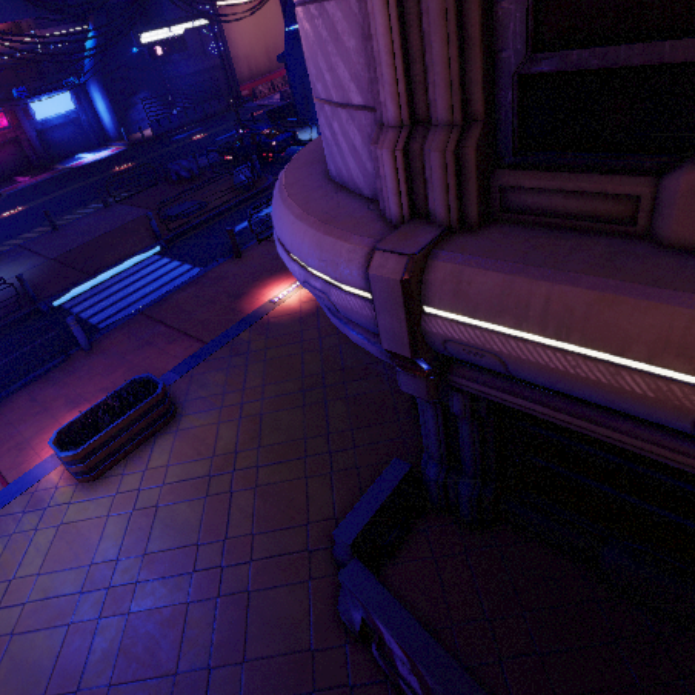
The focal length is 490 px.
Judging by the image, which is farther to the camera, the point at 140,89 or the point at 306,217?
the point at 140,89

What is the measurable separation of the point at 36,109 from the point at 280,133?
24.6 m

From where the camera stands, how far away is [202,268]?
54.4 feet

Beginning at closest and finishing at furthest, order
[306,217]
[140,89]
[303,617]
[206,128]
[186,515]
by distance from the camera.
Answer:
[306,217] < [303,617] < [186,515] < [206,128] < [140,89]

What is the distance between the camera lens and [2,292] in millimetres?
17646

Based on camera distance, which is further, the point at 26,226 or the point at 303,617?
the point at 26,226

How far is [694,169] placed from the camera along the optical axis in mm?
3306

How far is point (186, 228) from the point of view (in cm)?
1950

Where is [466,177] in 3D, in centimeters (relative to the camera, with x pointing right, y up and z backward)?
(103, 149, -421)

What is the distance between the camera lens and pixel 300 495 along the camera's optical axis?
830 centimetres

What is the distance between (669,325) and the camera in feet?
10.6

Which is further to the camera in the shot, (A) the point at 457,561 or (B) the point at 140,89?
(B) the point at 140,89

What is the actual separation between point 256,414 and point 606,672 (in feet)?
22.0

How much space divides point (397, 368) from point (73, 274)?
16773 millimetres

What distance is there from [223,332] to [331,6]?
9.18m

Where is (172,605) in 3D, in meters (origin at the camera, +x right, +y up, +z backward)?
(-2.50, -3.63, -7.23)

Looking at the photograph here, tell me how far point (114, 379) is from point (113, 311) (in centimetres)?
419

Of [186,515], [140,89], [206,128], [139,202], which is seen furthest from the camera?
[140,89]

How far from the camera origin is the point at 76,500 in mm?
9088

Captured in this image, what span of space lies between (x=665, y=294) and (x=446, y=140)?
2.02 metres

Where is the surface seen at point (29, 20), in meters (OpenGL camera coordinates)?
(-26.82, 27.62, -38.54)

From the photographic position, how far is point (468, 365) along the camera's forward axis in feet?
16.9

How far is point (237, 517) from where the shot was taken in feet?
26.9
